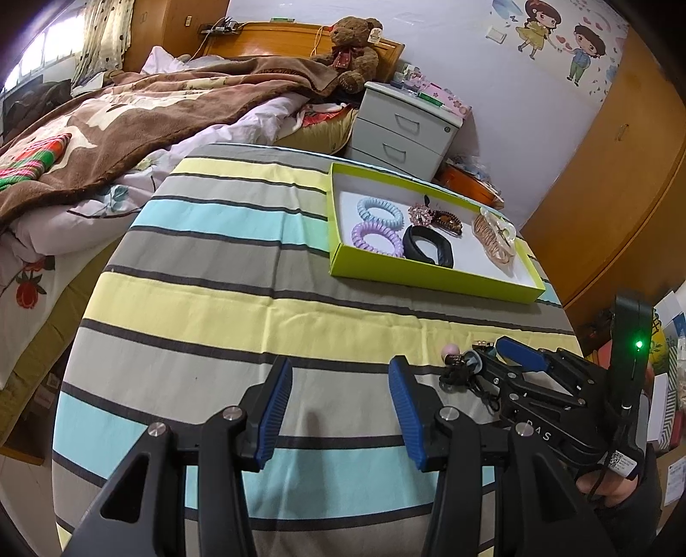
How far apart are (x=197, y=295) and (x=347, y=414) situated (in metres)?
0.13

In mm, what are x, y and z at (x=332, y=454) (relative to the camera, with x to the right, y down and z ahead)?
(-4, 94, 135)

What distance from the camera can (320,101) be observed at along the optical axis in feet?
2.78

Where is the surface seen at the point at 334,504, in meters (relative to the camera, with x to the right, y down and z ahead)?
(-0.003, 0.119, 0.116)

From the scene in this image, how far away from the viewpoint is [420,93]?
88.1cm

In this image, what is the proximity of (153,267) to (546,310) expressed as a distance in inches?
18.24

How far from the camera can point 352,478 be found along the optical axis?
12.8 centimetres

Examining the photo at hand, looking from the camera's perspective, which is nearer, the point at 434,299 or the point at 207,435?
the point at 207,435

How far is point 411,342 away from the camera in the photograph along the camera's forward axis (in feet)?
0.66

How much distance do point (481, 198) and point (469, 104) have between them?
524 mm

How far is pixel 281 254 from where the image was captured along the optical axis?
21.5cm

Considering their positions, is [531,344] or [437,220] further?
[437,220]

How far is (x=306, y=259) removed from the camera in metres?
0.22

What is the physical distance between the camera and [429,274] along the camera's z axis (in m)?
0.22

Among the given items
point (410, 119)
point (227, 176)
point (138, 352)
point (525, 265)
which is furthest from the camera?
point (410, 119)

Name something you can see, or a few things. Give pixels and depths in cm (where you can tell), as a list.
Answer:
- white nightstand (407, 129): 84.6 cm
- wooden wardrobe (622, 172)
- tray (429, 279): 22.5 cm
- brown blanket (150, 112): 41.5 cm

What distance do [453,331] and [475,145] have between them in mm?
1367

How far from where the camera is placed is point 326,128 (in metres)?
0.83
